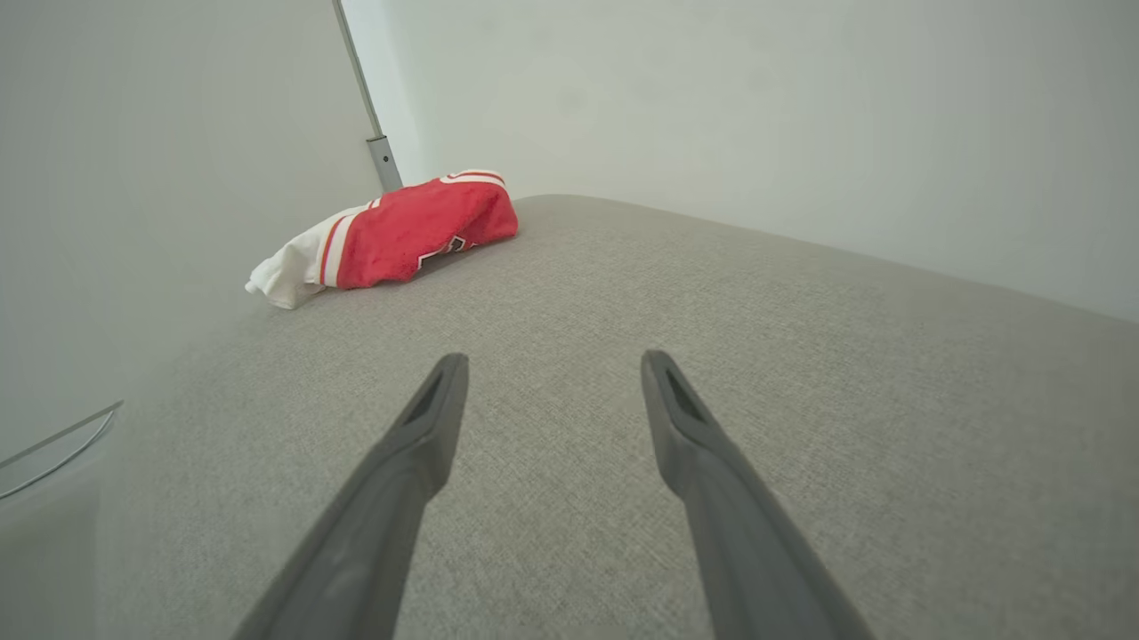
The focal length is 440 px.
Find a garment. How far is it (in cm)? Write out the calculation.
Pixel: (448, 214)
Endpoints: (254, 293), (508, 193)
Size in pixels = sqrt((508 - 254)**2 + (293 - 193)**2) = 273 px
Actual size ~ 22.1 cm
Distance from the camera = focal length * actual size / size in pixels = 440 * 22.1 / 273 = 35.6 cm
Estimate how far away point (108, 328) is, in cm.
71.1
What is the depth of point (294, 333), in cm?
32.3
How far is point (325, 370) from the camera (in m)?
0.28
